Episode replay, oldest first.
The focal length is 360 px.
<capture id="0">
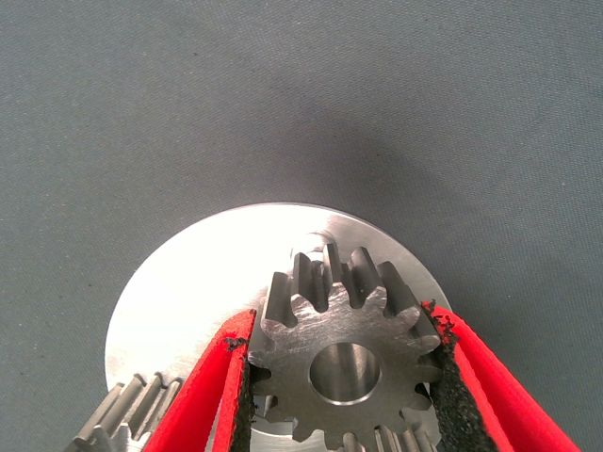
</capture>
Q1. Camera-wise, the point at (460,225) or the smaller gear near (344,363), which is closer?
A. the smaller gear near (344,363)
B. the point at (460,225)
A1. A

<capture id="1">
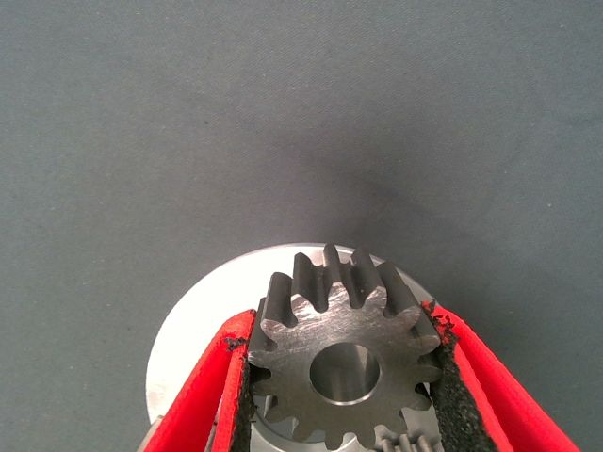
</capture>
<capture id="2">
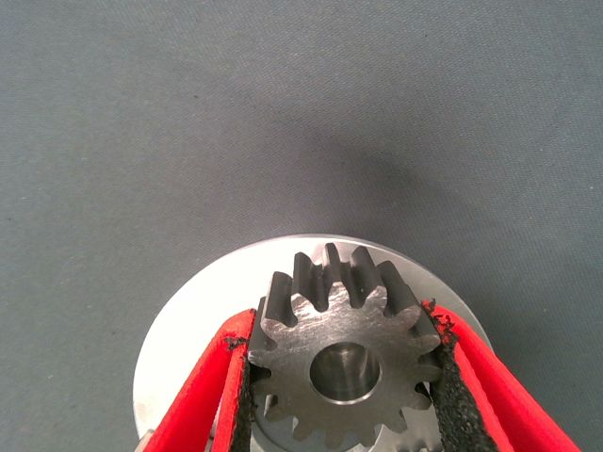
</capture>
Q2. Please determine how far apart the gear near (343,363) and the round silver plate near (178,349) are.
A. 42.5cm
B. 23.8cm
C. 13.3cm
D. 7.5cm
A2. D

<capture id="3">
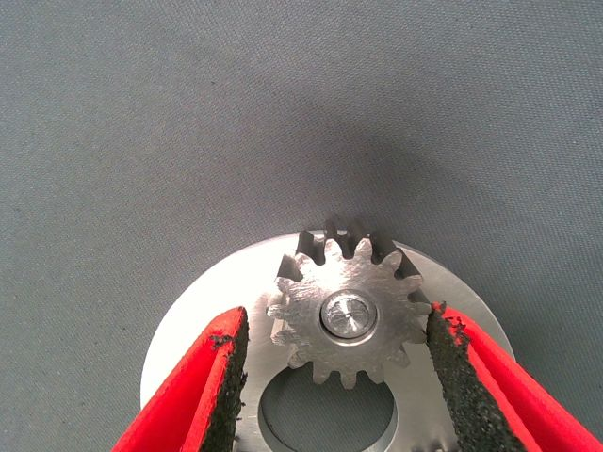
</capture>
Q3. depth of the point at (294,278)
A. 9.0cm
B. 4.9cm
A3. A

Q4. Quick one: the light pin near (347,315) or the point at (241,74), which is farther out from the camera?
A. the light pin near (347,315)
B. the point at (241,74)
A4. B

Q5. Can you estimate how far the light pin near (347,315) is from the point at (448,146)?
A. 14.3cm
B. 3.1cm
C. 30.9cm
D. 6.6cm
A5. D

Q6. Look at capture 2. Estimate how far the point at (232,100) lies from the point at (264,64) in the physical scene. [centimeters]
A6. 1.5cm

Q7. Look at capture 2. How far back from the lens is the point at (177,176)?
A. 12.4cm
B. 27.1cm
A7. A

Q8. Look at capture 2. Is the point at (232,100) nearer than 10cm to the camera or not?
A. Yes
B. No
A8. B

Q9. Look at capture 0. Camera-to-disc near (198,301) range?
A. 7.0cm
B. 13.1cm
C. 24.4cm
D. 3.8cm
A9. B

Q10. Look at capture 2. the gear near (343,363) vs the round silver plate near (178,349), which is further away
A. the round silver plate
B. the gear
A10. A

